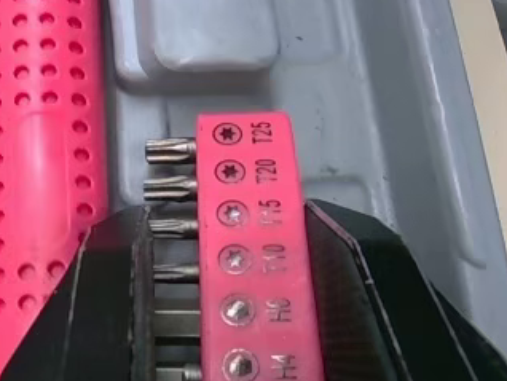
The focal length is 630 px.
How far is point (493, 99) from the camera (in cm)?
14.4
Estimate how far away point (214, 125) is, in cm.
10.5
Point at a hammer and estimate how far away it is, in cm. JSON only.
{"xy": [37, 112], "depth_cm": 9.9}
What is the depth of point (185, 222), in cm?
10.1
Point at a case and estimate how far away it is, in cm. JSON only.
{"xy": [453, 142], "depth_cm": 10.4}
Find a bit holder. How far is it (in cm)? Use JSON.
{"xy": [246, 289], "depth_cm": 8.9}
